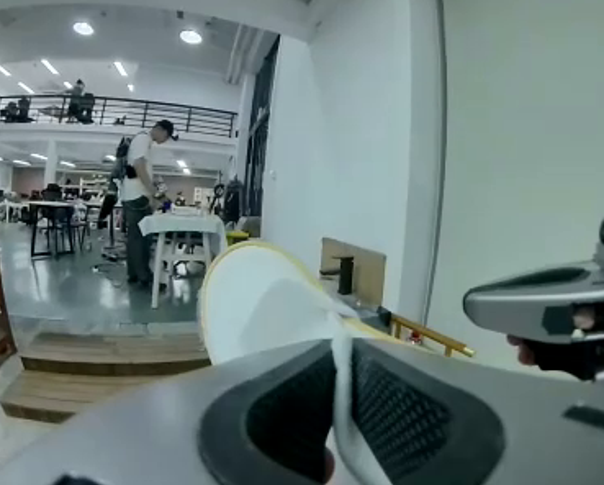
| the spot at pixel x=500, y=336 depth (from camera) | 0.67 m |
| the spot at pixel x=275, y=113 depth (from camera) | 2.65 m |
| the spot at pixel x=184, y=72 depth (from camera) | 5.52 m |
| the spot at pixel x=144, y=92 depth (from camera) | 5.34 m |
| the spot at pixel x=522, y=241 depth (from camera) | 0.60 m |
